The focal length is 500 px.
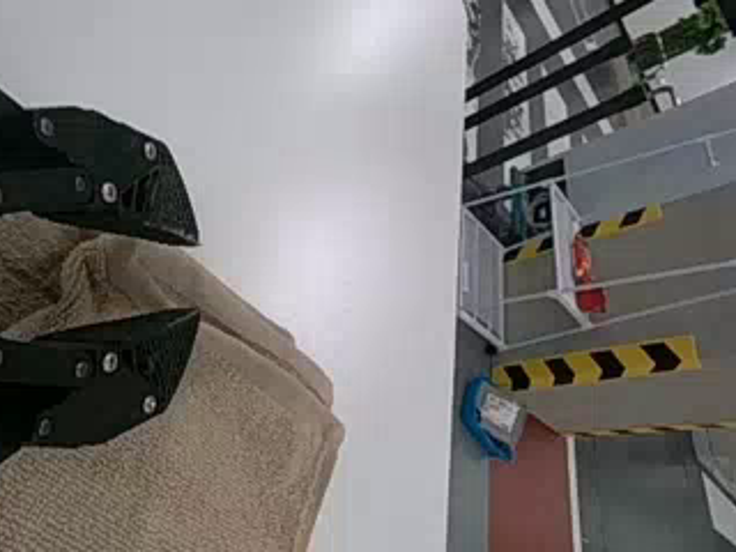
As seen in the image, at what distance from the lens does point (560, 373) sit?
205.4 centimetres

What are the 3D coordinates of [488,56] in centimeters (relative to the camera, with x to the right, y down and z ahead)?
(80.9, -147.4, 333.0)

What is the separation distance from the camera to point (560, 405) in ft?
7.419

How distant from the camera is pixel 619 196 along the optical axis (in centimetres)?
227.7

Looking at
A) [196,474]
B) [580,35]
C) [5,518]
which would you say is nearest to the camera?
[5,518]

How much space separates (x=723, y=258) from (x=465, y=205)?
100.7 centimetres

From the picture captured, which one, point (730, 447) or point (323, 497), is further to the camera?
point (730, 447)

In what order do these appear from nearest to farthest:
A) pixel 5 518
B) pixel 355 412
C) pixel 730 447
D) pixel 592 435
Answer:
1. pixel 5 518
2. pixel 355 412
3. pixel 592 435
4. pixel 730 447

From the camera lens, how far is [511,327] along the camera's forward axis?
2253 mm

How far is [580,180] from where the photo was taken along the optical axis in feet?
8.079

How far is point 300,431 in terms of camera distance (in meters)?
0.284

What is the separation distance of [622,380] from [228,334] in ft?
6.642

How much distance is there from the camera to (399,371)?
40.2 centimetres

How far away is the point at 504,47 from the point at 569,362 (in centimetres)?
241.3

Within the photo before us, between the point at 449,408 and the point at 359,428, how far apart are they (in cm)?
11.9

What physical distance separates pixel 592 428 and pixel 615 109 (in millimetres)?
1522

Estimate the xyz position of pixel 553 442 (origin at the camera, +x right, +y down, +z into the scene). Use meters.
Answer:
(0.936, 0.844, 2.520)

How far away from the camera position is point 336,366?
1.149 ft

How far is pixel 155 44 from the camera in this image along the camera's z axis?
304 millimetres

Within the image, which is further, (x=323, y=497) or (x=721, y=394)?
(x=721, y=394)

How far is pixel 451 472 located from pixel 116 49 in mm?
1796

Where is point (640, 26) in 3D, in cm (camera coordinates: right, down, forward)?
(381.7, -350.0, 692.0)

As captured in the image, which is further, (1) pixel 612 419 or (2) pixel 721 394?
(1) pixel 612 419
